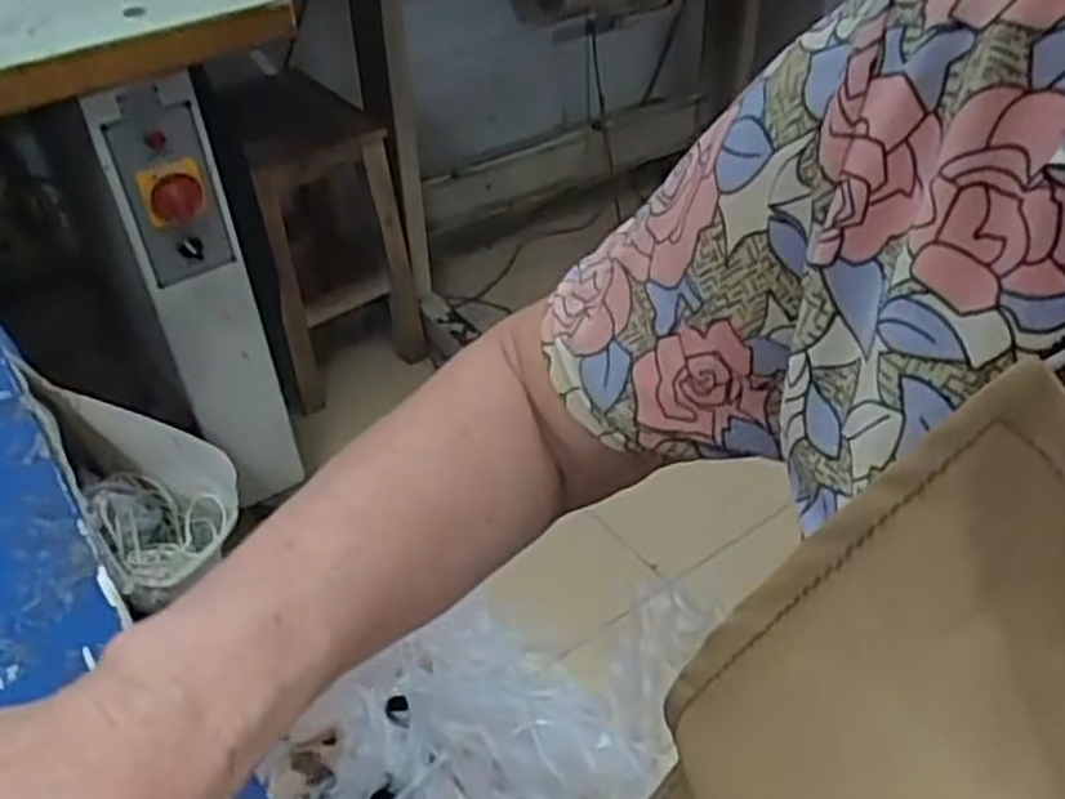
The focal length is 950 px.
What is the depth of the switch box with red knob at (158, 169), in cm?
105.2
